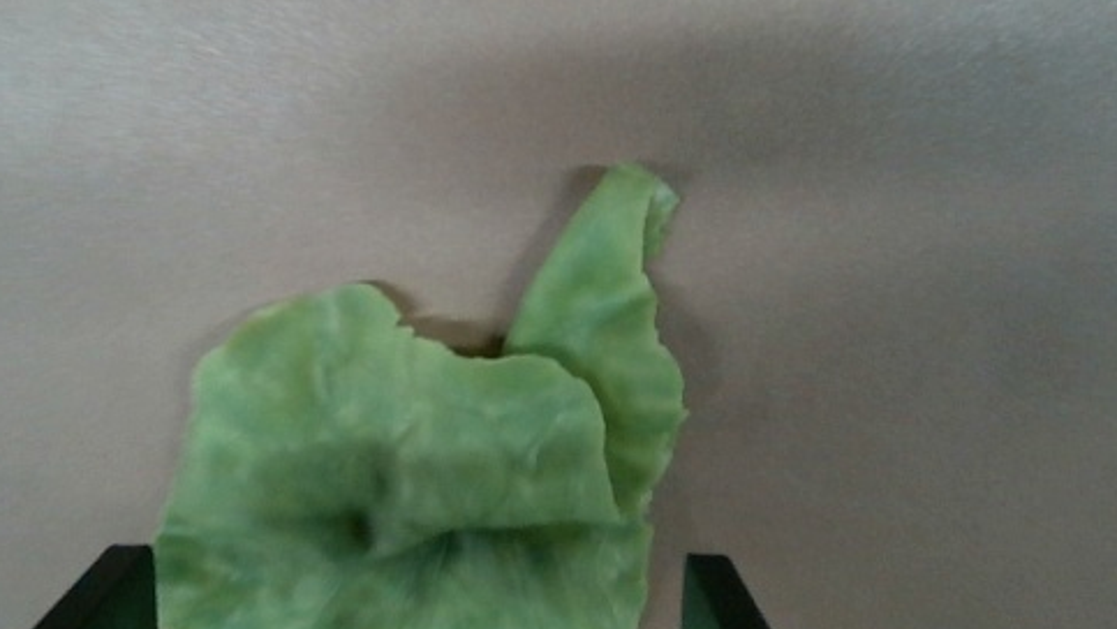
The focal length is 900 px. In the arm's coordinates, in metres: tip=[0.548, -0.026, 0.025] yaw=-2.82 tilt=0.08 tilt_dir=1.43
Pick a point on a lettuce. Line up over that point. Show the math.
Lettuce: pixel (426, 551)
Going straight down, the gripper lands at: (431, 539)
Error right in the image ≈ -0.001 m
Error up in the image ≈ -0.006 m
Image right, in the arm's axes = (cos(yaw), sin(yaw)) = (cos(-2.82), sin(-2.82)) = (-0.949, -0.316)
Image up, in the arm's axes = (-sin(yaw), cos(yaw)) = (0.316, -0.949)
Move = error right · image right + error up · image up = -0.001 · (-0.949, -0.316) + (-0.006) · (0.316, -0.949) = (-0.001, 0.006) m
Target = tip + move = (0.548, -0.026) + (-0.001, 0.006) = (0.547, -0.020) m
Length of the move = √((-0.001)² + 0.006²) = 0.006 m
Already lined up (within 0.02 m)? 0.006 < 0.02, so yes
